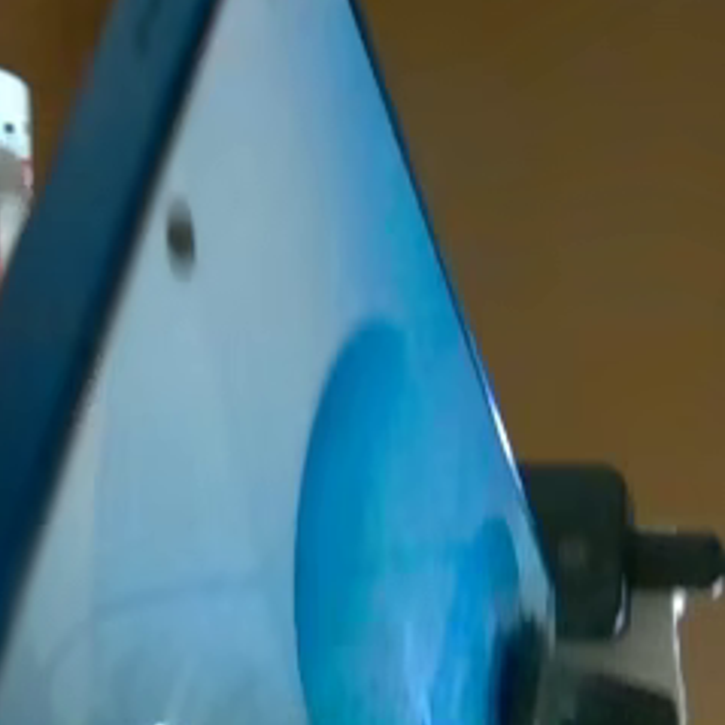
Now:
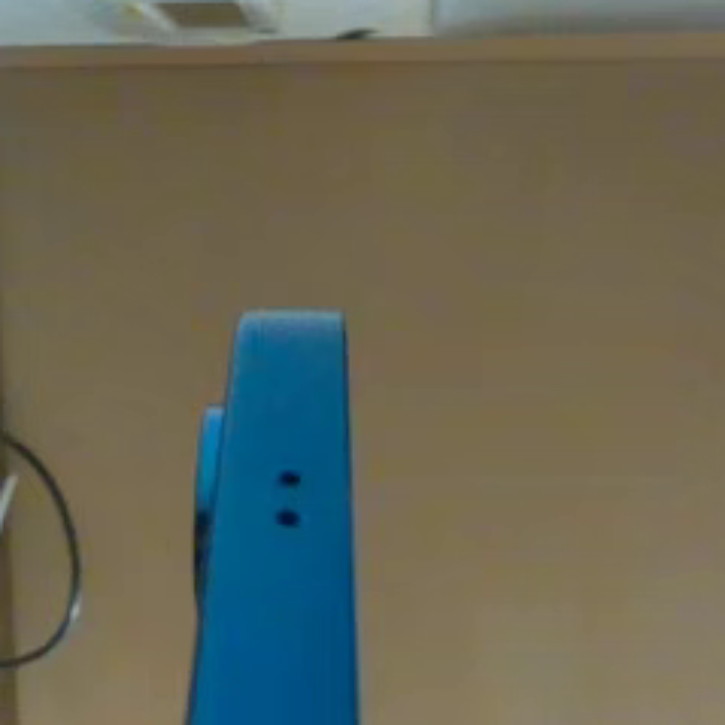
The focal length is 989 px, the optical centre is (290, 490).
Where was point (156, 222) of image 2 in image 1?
[393, 25]
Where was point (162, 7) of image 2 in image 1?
out of view
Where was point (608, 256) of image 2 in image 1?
out of view
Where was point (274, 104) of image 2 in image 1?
out of view
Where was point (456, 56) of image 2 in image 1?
out of view
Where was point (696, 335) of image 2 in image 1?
out of view
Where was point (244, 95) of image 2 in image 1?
out of view
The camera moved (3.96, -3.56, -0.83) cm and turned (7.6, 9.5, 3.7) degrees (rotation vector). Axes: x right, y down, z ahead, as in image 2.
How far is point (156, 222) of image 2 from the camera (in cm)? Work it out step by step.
In image 1: (393, 25)
Lens distortion: small
With the camera's turn undone = (393, 25) rotated by (-7.6, -9.5, -3.7) degrees = (203, 177)
Disparity in x = 203 - 156 = 47 px
Pixels from centre = 203 - 290 = -87 px
Depth = (focal length * move right - pixels from centre * move ahead) / disparity = (989 * 3.96 - (-87) * (-0.83)) / 47 = (3916.44 - 72.21) / 47 = 3844.23 / 47 = 81.8 cm
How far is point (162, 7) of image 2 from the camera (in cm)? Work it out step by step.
In image 1: out of view, so can't triangulate
Depth: about 61.5 cm
